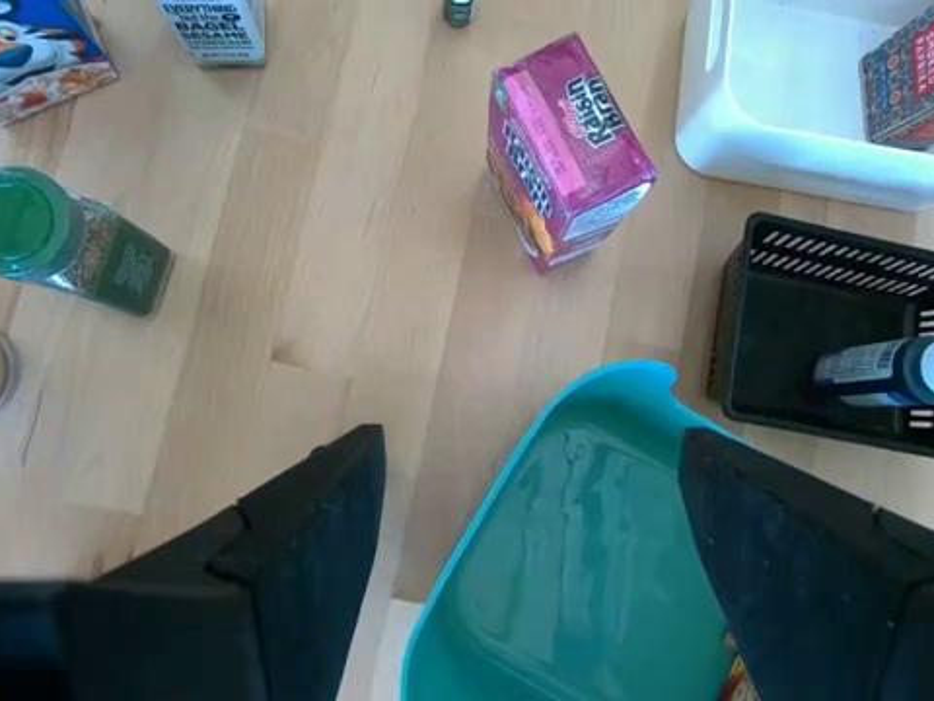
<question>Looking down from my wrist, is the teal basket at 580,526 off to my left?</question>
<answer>No.</answer>
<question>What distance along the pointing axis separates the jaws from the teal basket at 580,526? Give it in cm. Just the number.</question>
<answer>20</answer>
